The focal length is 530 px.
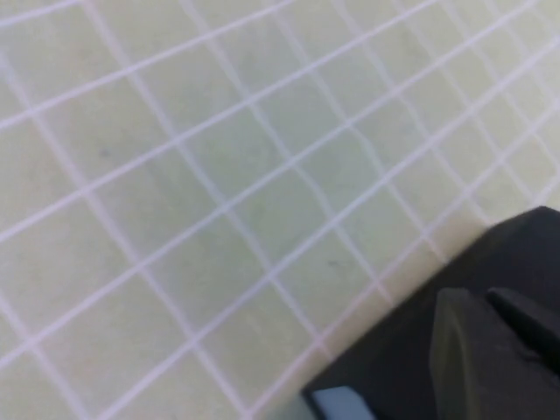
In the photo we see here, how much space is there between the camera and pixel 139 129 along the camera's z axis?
0.815 feet

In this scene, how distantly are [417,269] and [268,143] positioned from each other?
0.341 feet

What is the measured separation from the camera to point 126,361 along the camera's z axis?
0.21m

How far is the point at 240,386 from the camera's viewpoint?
0.22 meters

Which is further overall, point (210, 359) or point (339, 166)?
point (339, 166)

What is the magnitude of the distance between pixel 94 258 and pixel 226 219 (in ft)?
0.19

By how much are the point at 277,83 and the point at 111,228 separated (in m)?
0.11

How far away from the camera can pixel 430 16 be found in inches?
13.47

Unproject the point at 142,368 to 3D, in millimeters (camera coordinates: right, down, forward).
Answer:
(-53, 60, 210)

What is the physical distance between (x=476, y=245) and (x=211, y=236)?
15.0 cm

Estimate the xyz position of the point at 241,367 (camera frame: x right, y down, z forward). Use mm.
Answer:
(-15, 63, 220)

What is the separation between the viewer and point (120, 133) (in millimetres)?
247

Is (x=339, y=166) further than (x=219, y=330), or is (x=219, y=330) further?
(x=339, y=166)

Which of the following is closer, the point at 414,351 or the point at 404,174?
the point at 414,351

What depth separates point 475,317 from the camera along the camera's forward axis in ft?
0.31

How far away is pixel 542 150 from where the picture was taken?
0.36 meters

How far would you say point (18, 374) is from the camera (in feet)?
0.67

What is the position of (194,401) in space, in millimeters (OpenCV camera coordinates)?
(-32, 73, 210)

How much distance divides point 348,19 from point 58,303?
22.1cm

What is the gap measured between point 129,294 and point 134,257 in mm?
16

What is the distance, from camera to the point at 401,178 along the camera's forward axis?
0.29 metres
